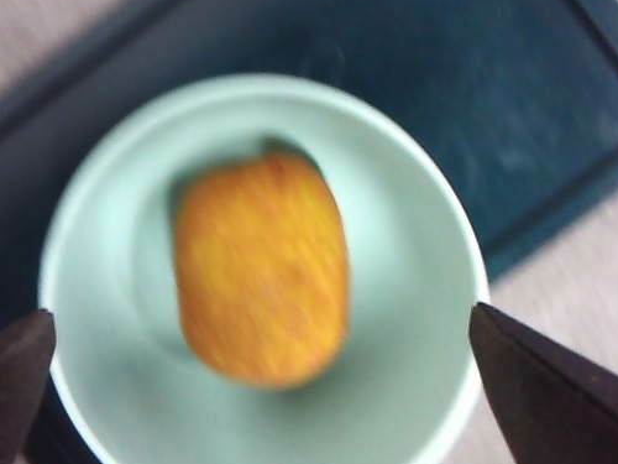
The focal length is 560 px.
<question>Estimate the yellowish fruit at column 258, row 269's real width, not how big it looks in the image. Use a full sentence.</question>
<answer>From the image, the width of the yellowish fruit at column 258, row 269 is estimated at 5.5 cm.</answer>
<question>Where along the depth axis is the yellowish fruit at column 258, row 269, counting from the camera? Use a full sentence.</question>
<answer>From the lens, the yellowish fruit at column 258, row 269 is about 17.0 cm away.</answer>
